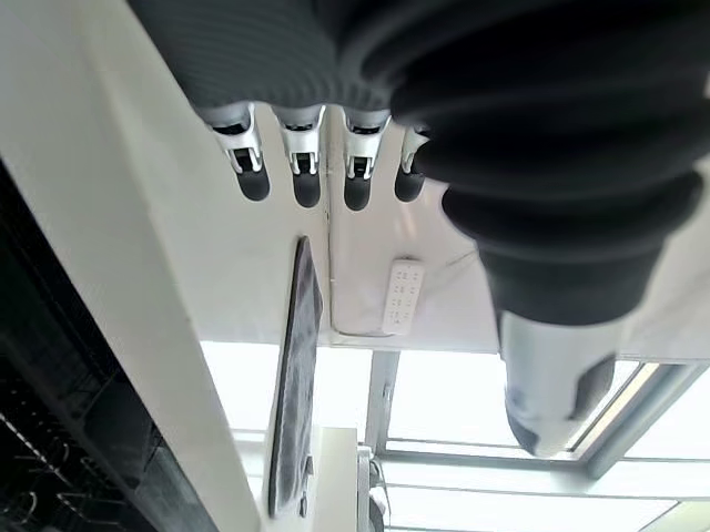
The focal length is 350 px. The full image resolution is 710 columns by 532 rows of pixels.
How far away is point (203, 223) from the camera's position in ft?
0.525

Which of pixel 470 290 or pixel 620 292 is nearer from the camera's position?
pixel 620 292

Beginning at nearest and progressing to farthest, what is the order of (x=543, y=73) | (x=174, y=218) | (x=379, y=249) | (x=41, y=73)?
1. (x=543, y=73)
2. (x=41, y=73)
3. (x=174, y=218)
4. (x=379, y=249)

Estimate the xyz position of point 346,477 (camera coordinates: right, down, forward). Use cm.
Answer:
(-3.5, 44.8, 80.9)

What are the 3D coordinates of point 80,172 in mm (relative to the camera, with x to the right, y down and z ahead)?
(-91, -36, 113)

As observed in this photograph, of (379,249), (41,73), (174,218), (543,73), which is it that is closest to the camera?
(543,73)

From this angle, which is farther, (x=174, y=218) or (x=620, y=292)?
(x=174, y=218)

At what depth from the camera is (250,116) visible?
0.327 feet

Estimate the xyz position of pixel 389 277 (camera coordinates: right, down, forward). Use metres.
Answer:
(0.067, -0.017, 0.818)

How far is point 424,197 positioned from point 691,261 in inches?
23.37

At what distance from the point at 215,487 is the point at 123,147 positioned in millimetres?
235

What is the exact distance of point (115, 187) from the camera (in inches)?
4.62

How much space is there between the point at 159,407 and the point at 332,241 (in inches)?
23.68

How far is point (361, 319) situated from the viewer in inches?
35.66

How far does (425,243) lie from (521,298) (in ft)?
2.352

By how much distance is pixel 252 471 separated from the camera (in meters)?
0.254

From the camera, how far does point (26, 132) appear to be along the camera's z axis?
10.5cm

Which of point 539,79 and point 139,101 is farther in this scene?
point 139,101

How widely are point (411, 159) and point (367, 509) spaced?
0.844 metres

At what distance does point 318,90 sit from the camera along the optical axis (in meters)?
0.071

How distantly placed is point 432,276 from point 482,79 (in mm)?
790

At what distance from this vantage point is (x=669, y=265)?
29.49 inches

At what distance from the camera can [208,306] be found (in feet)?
0.558
